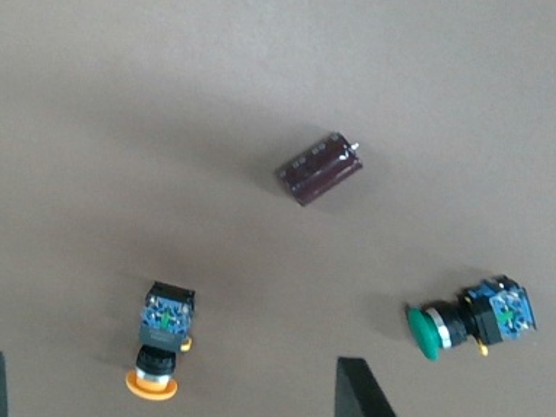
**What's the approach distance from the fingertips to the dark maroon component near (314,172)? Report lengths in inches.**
Around 8.8 in forward.

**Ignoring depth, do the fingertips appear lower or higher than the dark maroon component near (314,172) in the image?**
The fingertips are lower in the image.

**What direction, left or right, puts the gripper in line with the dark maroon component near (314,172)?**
Should be right.

